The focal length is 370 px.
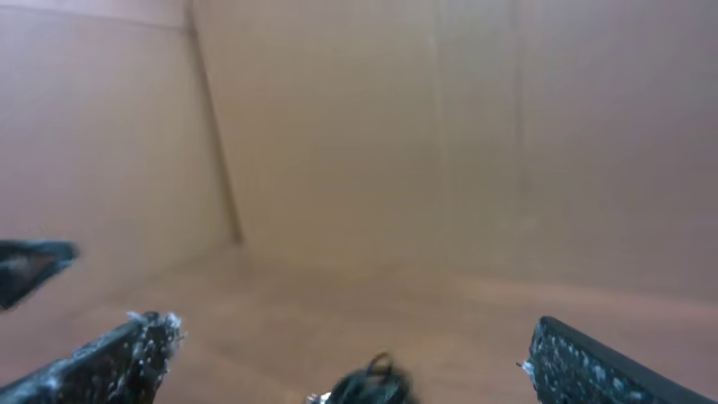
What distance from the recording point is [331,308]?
66.5 centimetres

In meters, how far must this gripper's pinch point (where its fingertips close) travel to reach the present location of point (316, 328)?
0.544

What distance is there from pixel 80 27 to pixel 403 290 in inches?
35.16

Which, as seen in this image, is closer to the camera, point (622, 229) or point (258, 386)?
point (258, 386)

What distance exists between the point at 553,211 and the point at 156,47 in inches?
38.65

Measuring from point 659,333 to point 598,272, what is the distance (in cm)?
12.3

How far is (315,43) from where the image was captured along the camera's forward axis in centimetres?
76.7

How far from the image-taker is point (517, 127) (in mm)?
583

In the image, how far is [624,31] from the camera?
0.472m

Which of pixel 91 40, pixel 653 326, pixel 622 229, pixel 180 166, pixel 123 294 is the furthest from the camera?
pixel 180 166

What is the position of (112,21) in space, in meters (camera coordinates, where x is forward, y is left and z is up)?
(0.840, 0.567, 0.417)

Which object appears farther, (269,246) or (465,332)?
(269,246)

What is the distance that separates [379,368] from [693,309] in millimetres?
439

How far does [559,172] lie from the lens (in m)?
0.564

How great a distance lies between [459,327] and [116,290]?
2.737 ft

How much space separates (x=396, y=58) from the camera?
2.203ft

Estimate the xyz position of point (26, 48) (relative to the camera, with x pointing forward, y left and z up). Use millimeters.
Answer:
(727, 663, 305)

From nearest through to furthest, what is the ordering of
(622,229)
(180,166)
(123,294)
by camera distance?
1. (622,229)
2. (123,294)
3. (180,166)

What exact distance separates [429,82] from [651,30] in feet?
1.016

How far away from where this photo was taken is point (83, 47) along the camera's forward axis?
79.9 centimetres

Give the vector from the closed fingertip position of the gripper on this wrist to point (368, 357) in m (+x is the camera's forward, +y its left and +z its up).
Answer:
(0.417, -0.018, -0.186)

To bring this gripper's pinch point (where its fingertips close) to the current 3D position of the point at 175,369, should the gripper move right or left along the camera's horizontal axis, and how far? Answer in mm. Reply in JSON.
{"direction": "left", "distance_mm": 278}

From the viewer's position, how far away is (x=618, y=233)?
0.539m

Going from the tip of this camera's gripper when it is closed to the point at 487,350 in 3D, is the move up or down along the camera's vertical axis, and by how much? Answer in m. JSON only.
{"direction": "down", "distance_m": 0.166}

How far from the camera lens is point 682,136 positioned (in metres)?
0.468

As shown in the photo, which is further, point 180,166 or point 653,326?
point 180,166

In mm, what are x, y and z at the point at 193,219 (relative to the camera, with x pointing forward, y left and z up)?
(1053, 471, -55)
